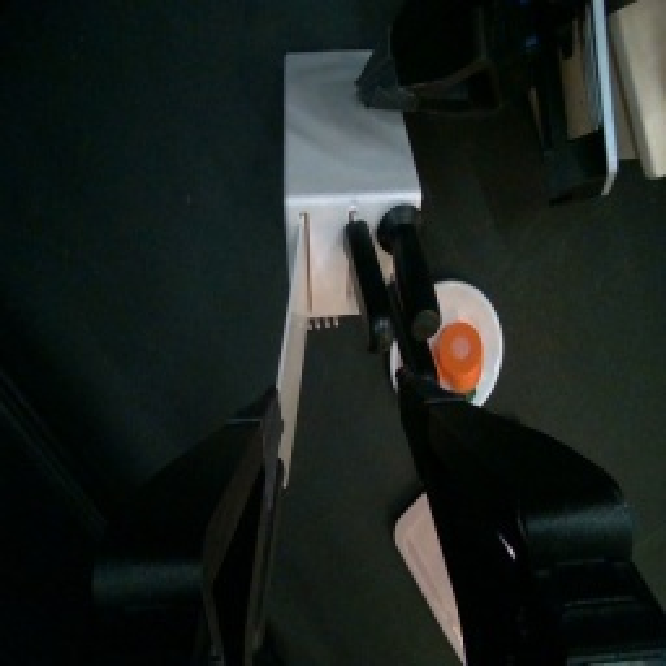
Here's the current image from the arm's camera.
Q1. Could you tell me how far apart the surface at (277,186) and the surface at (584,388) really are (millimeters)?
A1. ~298 millimetres

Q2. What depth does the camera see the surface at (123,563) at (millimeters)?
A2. ~69 millimetres

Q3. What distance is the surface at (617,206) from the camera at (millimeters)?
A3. ~325 millimetres

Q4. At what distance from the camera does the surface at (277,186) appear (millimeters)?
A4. ~319 millimetres

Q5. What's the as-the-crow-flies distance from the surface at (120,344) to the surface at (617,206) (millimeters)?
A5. ~419 millimetres

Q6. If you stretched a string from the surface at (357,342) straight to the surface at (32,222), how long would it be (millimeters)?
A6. ~271 millimetres

